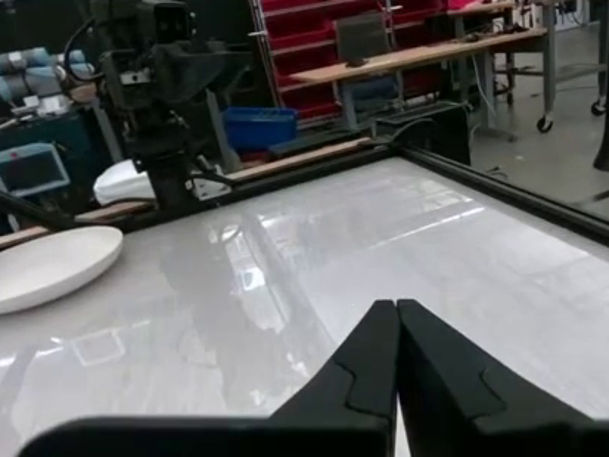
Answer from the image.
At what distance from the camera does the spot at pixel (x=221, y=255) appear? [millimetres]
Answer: 568
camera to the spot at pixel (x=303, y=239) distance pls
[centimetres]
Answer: 56.3
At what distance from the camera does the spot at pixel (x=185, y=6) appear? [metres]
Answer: 0.559
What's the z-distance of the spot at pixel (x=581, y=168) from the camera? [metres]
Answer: 2.770
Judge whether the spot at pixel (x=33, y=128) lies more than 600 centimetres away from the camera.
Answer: No
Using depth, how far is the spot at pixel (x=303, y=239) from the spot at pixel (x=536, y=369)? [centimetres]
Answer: 31.8
